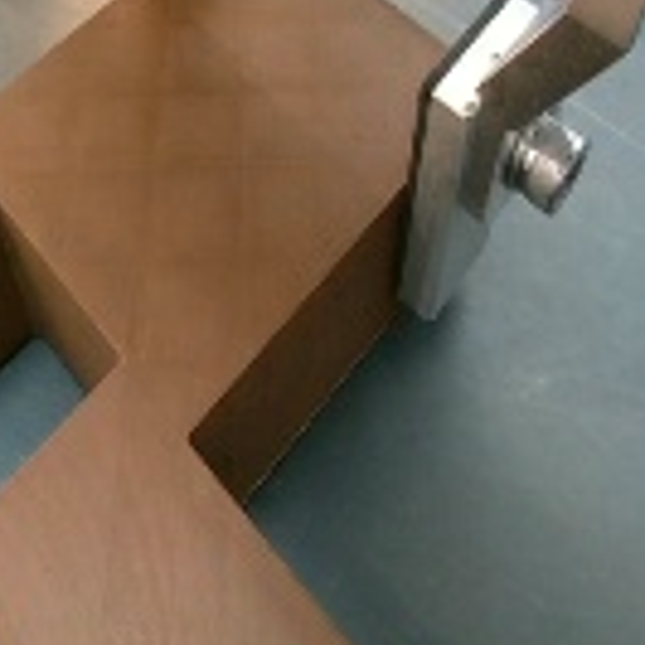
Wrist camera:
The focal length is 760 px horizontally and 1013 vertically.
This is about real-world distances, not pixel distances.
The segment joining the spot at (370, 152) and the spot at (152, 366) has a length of 5 centimetres.
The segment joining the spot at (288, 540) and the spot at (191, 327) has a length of 3 centimetres.
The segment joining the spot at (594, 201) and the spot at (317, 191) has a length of 7 centimetres.
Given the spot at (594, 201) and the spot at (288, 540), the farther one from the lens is the spot at (594, 201).
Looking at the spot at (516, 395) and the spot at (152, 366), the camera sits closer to the spot at (152, 366).
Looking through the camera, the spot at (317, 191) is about 13 centimetres away.
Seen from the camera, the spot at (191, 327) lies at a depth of 11 centimetres.
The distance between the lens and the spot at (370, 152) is 13 centimetres.
